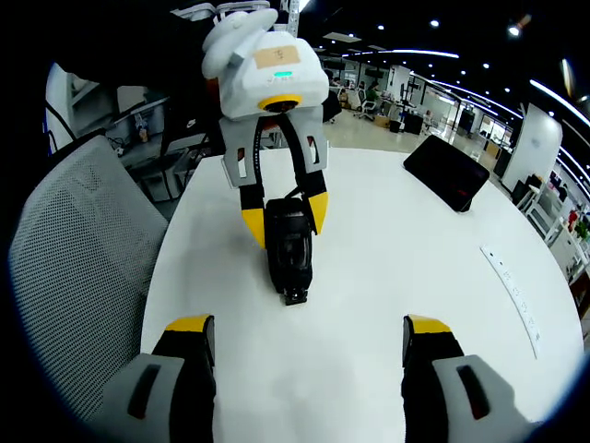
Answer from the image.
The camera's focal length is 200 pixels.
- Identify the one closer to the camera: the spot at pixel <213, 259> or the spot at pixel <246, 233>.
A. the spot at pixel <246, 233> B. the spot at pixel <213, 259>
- B.
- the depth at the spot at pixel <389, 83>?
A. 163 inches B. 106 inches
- A.
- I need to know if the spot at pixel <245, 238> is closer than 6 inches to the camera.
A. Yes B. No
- B.
